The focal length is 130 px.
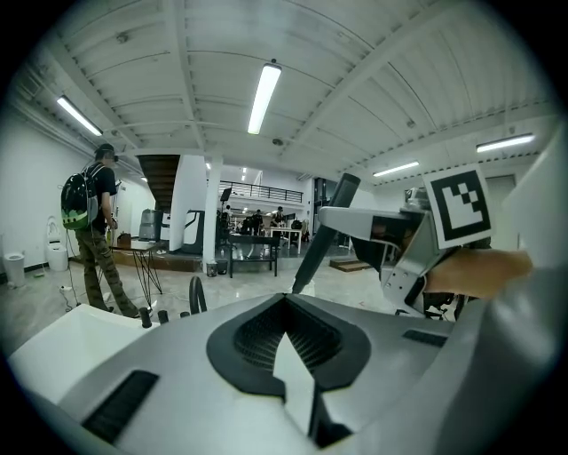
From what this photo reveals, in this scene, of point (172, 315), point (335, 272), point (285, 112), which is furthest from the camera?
point (335, 272)

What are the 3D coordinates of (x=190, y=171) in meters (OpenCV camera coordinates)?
(-2.508, -1.536, 3.048)

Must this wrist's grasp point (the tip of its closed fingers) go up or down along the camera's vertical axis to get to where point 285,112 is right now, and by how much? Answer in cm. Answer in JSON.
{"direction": "up", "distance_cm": 191.8}

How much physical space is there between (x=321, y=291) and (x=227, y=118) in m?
3.48

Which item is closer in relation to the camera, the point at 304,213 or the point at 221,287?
the point at 221,287

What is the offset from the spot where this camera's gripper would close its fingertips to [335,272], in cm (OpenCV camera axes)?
(135.8, 110.4, 315.3)

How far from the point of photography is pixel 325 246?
0.659 ft

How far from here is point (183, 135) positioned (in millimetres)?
2127

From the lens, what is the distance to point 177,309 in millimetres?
1231

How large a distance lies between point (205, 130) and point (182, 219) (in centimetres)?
214.3

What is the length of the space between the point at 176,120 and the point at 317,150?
2.87 m

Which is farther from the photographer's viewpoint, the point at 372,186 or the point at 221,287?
the point at 372,186

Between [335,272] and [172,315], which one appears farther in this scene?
[335,272]

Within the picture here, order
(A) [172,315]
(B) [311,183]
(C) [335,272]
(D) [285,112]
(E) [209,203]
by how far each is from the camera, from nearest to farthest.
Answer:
(A) [172,315] < (D) [285,112] < (E) [209,203] < (C) [335,272] < (B) [311,183]

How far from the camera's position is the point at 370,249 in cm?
15.9

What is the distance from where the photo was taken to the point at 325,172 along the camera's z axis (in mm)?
3567

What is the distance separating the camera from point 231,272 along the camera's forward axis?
2541mm

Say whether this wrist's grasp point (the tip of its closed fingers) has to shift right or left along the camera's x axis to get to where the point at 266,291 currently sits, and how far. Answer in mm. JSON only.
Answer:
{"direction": "left", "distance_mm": 282}

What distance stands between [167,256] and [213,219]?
4.449 feet

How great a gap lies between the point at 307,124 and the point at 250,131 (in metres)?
0.96

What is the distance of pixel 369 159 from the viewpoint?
2.80 meters

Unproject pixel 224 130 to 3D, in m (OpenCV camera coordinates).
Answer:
(-1.148, -1.927, 2.182)

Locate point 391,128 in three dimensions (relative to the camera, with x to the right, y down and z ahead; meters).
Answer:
(1.912, -1.755, 1.651)

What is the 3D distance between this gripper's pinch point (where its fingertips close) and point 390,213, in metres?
0.12

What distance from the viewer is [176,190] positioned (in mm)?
2527

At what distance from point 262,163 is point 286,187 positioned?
2.82m

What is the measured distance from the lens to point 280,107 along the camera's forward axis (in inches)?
66.08
